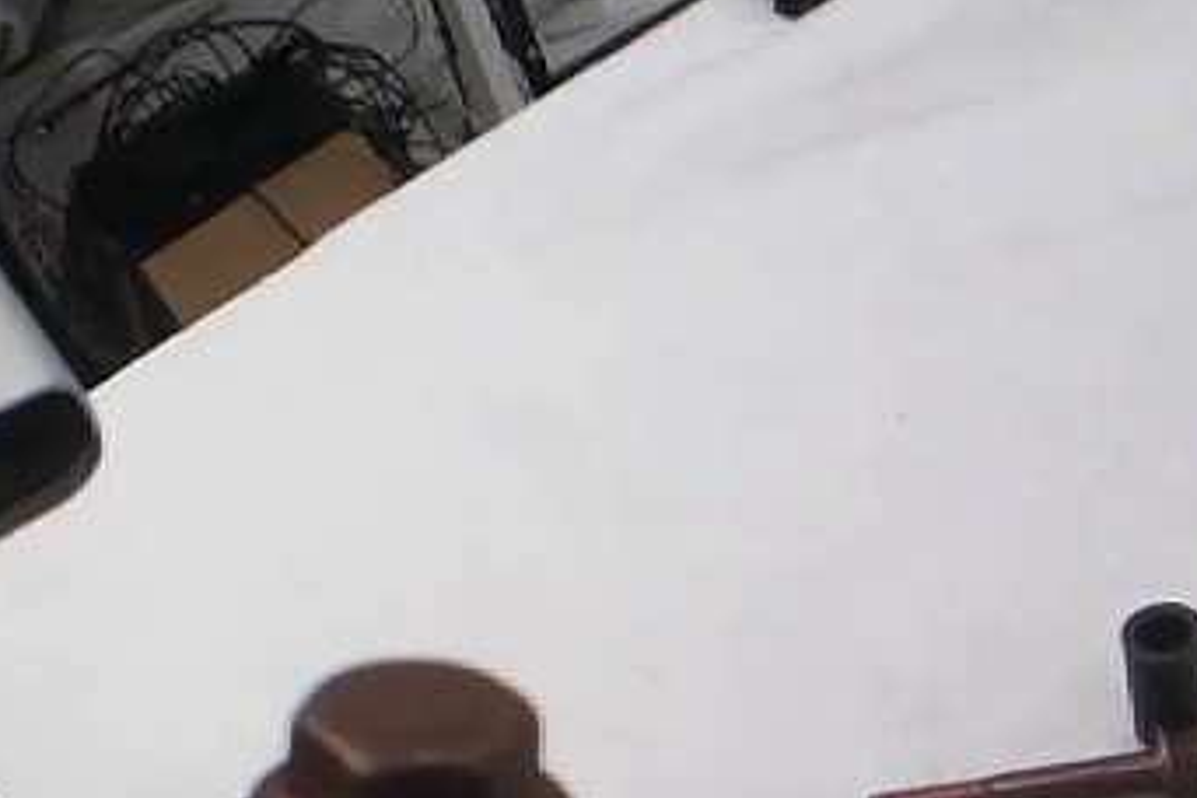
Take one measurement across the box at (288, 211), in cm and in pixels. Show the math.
True size ≈ 28.9 cm
Endpoints: (162, 297), (374, 155)
Apparent size = √((374 - 162)² + (297 - 155)²) = 255 px
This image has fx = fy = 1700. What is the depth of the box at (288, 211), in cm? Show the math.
Depth = focal length × true size / apparent size = 1700 × 28.9 / 255 = 192.7 cm
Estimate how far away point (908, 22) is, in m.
0.631
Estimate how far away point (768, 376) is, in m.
0.539
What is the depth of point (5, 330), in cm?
16.7
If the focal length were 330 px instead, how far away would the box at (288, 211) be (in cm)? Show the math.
Depth = focal length × true size / apparent size = 330 × 28.9 / 255 = 37.4 cm
